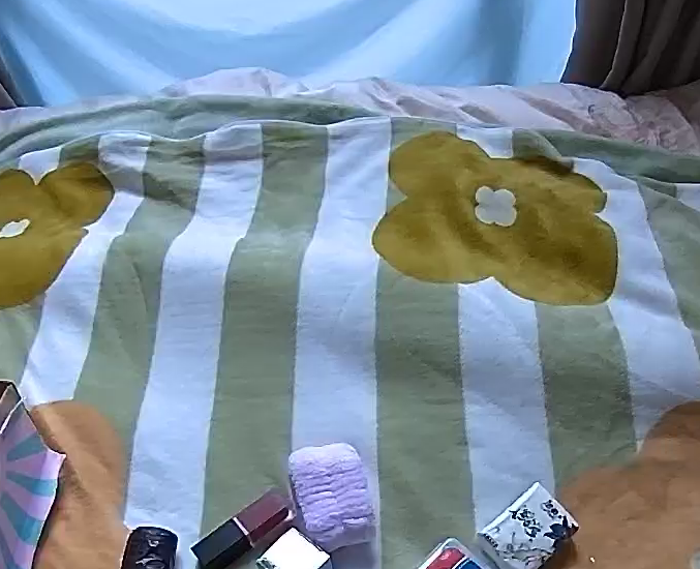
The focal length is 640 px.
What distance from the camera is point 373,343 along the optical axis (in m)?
0.491

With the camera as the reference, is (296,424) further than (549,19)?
No

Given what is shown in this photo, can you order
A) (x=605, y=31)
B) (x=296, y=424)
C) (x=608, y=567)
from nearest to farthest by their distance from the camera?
(x=608, y=567) < (x=296, y=424) < (x=605, y=31)

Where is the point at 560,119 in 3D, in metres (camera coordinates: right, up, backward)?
(0.250, 0.210, -0.730)

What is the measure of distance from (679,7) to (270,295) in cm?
62.7

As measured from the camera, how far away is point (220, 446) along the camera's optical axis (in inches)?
17.79

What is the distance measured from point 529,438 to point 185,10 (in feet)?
2.639

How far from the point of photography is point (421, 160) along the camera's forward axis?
2.025 ft

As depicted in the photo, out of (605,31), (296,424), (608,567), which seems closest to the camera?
(608,567)

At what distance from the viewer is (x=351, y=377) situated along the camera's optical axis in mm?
479

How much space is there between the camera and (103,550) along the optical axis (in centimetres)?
38.2

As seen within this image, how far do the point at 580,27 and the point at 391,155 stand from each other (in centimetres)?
34.7

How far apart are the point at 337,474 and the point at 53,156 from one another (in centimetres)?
52.2

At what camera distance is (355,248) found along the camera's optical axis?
21.57 inches

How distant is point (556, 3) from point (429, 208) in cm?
46.3

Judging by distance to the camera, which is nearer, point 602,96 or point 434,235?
point 434,235

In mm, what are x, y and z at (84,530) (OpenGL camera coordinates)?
(-190, -163, -394)

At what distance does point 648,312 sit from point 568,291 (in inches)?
2.75

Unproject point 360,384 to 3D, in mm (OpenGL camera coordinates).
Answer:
(8, -75, -474)

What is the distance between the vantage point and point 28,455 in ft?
1.259

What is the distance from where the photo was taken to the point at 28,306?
0.536 metres

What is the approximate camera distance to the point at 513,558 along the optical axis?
0.353 meters

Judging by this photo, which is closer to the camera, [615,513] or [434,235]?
[615,513]
